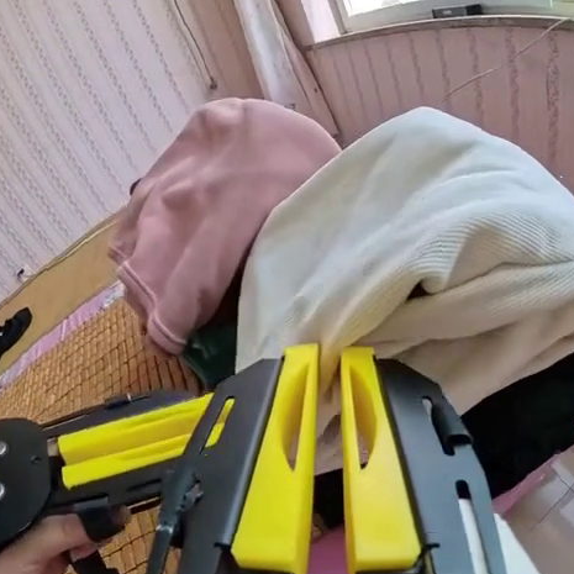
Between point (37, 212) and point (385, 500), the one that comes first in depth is point (385, 500).
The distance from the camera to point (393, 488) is 6.3 centimetres.
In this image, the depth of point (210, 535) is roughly 5.5 centimetres.
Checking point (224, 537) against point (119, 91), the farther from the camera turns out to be point (119, 91).
